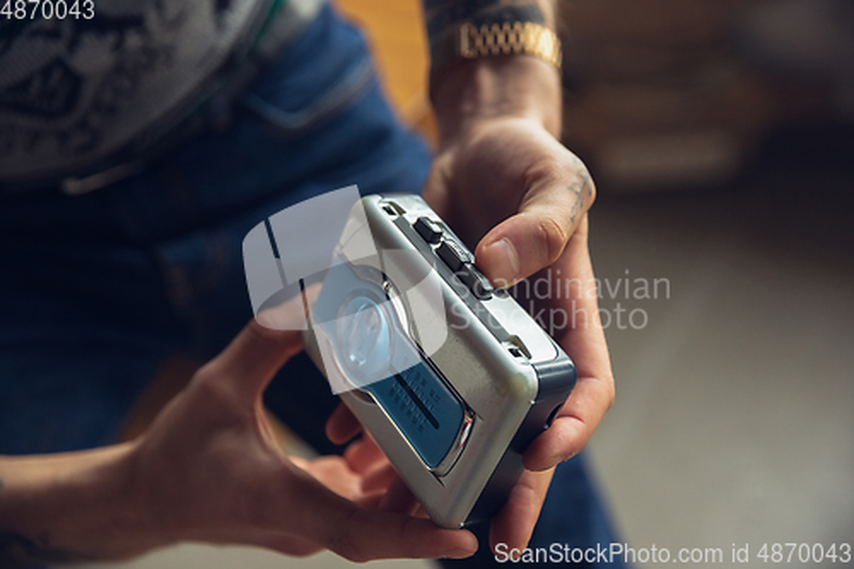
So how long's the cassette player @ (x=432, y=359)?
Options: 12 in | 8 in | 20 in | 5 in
5 in
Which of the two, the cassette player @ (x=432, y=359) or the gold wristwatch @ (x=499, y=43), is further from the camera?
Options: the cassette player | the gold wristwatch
the gold wristwatch
